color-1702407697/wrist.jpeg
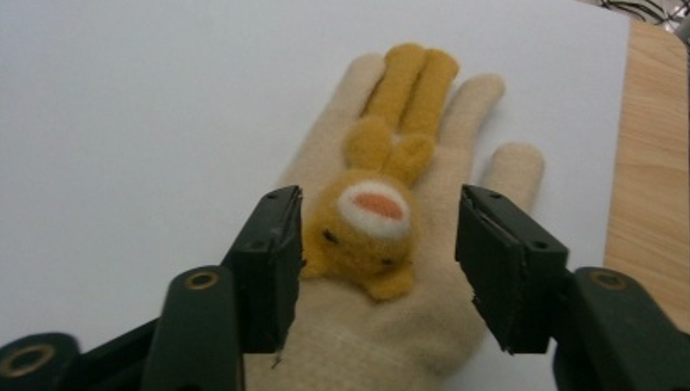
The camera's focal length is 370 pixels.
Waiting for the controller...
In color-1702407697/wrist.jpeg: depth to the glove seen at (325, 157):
157 mm.
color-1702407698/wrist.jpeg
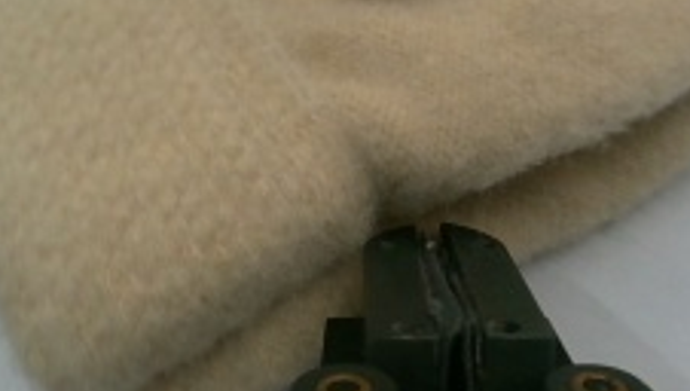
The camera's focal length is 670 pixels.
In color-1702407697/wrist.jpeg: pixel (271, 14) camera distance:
233 mm.
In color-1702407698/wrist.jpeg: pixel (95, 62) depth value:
92 mm.
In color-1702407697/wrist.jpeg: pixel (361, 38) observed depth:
222 mm.
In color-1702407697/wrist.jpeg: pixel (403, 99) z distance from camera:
175 mm.
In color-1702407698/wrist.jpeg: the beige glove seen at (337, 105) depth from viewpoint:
91 mm.
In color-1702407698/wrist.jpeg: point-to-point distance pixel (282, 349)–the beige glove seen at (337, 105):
36 mm.
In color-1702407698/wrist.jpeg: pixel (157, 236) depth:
83 mm.
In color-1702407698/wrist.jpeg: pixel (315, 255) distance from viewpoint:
89 mm.
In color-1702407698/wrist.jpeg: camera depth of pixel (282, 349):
95 mm.
